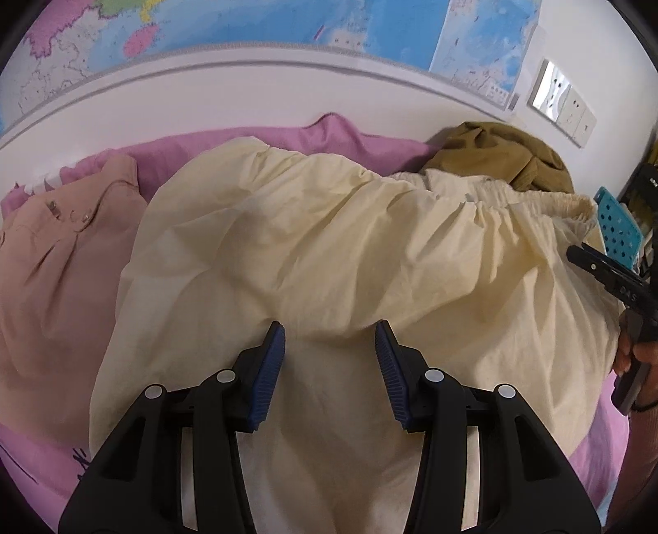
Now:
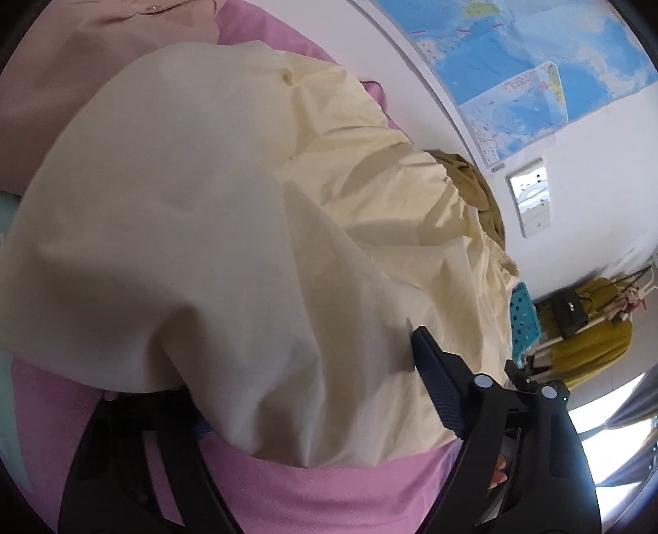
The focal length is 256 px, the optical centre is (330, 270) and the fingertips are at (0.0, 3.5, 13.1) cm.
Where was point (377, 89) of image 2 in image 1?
[336, 121]
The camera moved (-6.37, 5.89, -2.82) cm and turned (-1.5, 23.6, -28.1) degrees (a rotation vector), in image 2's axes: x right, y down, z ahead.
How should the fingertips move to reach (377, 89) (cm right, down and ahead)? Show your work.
Match in image 1: (336, 121)
Lens distortion: significant, but it mostly cancels in the depth
Without the rotation = (336, 121) rotated by (1.5, -23.6, 28.1) degrees = (306, 105)
Disparity in x = 306 - 377 = -71 px
Pixels from centre = 306 - 330 = -24 px
Depth = (focal length * move right - pixels from centre * move ahead) / disparity = (256 * (-6.37) - (-24) * (-2.82)) / (-71) = (-1630.72 - 67.68) / (-71) = -1698.4 / (-71) = 23.9 cm
Right of the camera ~ 5.5 cm
Down from the camera ~ -21.0 cm
From the fingertips = (right, down, depth) - fingertips = (5.5, -21.0, 23.9) - (0.0, 3.5, 13.1) = (5.5, -24.5, 10.8) cm
Is that point where the fingertips would close? no
